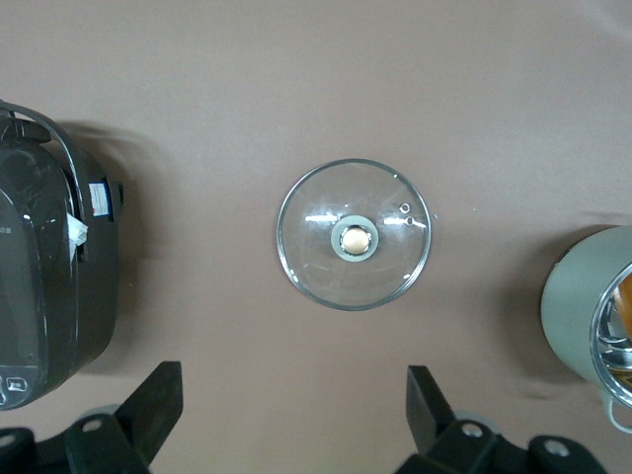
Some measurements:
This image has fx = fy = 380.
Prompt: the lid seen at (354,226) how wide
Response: roughly 24.0cm

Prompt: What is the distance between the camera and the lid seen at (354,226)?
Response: Close to 55.0cm.

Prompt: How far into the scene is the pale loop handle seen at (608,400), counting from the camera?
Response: Maybe 52.2cm.

